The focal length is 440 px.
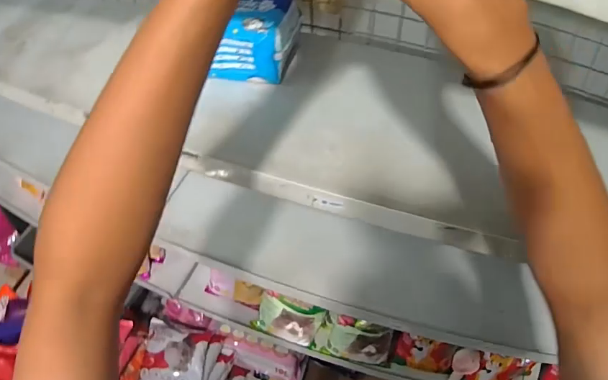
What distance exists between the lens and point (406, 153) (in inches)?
20.94

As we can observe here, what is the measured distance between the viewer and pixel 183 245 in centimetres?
79.2

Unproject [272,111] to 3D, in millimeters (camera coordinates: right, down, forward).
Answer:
(-41, -104, 583)

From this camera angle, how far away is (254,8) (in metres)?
0.576

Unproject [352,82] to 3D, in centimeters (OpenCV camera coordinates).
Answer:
(7.2, -15.5, 62.8)

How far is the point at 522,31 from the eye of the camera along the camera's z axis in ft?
0.674

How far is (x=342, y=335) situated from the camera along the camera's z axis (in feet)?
2.984

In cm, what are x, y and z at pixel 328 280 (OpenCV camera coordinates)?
(4.5, 16.0, 77.4)

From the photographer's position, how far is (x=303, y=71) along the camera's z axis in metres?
0.650

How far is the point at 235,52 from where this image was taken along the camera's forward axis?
590mm

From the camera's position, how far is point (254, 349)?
129.5cm

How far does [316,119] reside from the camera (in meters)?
0.573
